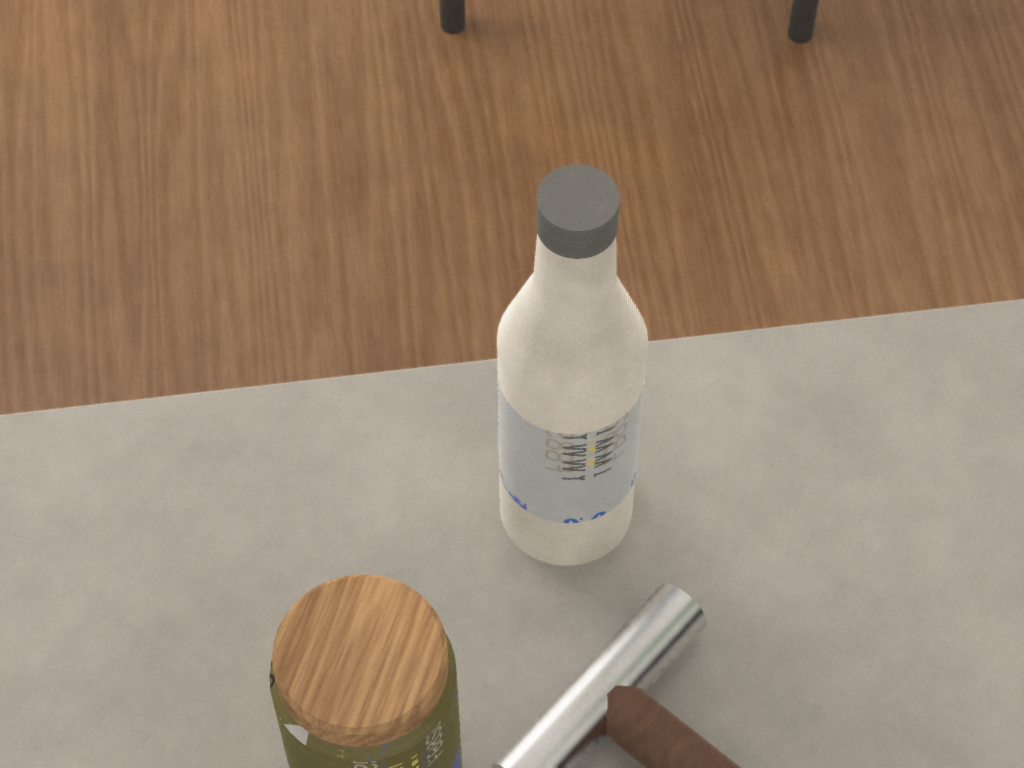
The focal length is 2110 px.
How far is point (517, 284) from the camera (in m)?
2.13
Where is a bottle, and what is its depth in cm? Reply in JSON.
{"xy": [571, 380], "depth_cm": 81.4}
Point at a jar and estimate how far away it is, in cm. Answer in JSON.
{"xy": [365, 679], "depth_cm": 75.1}
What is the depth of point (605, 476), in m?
0.88
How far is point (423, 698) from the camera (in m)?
0.75
